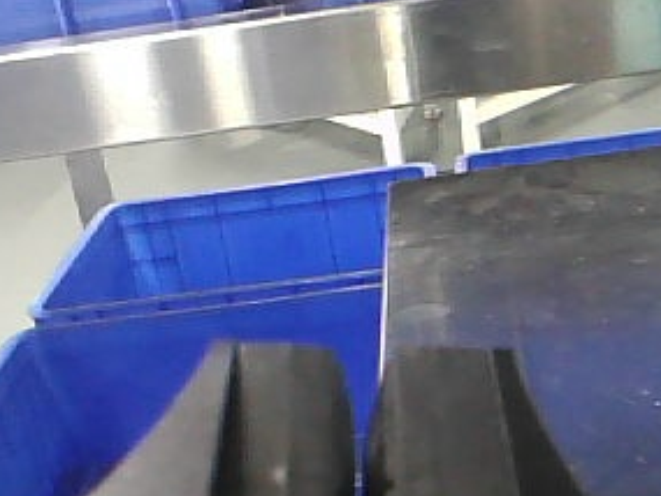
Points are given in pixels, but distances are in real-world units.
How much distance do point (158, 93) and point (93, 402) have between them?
23.18 inches

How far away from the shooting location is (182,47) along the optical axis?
2.035 ft

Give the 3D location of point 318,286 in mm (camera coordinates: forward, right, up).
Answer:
(1165, -11, -38)

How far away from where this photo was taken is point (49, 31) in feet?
2.178

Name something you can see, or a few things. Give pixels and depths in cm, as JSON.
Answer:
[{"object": "steel shelf rail", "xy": [189, 79], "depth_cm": 62.7}]

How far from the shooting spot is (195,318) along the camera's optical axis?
3.733 feet

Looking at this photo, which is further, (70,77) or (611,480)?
(70,77)

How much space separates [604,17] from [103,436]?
0.742 meters

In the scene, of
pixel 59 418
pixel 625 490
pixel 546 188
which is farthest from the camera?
pixel 59 418

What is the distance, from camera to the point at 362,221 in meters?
1.460

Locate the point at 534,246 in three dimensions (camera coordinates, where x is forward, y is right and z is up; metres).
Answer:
(0.535, 0.095, 0.001)

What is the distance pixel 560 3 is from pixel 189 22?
0.675 feet

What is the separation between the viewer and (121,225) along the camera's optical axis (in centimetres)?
144.6

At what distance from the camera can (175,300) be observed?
3.777ft

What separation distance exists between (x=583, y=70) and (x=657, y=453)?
0.289m

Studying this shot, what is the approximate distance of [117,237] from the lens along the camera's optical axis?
1423 mm

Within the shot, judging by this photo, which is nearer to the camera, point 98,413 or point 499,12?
point 499,12

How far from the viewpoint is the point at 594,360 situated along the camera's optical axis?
1.433 feet
